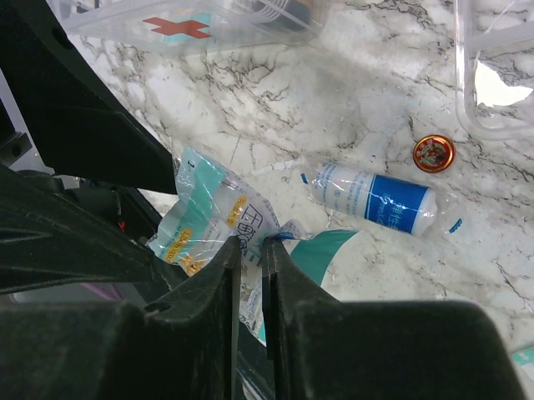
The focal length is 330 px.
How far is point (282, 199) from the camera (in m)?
0.30
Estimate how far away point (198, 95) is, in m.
0.35
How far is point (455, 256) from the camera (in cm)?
22.5
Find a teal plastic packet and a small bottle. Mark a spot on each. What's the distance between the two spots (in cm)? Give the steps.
Teal plastic packet: at (218, 207), depth ≈ 13.9 cm
Small bottle: at (399, 204), depth ≈ 21.2 cm
Difference in the image plane ≈ 10.6 cm
Depth difference = 21.2 − 13.9 = 7.3 cm
Distance = √(difference in the image plane² + depth difference²) = √(10.6² + 7.3²) = 12.9 cm
